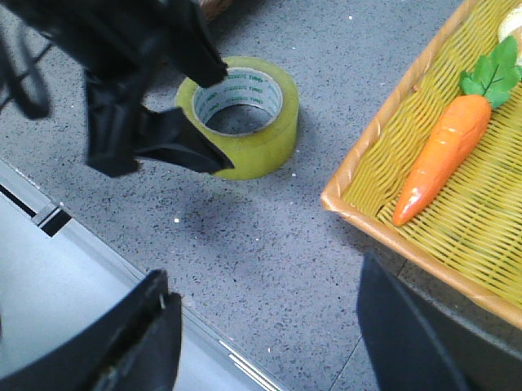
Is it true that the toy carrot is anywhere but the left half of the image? yes
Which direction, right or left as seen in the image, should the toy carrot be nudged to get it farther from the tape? right
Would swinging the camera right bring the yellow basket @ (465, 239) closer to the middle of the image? yes
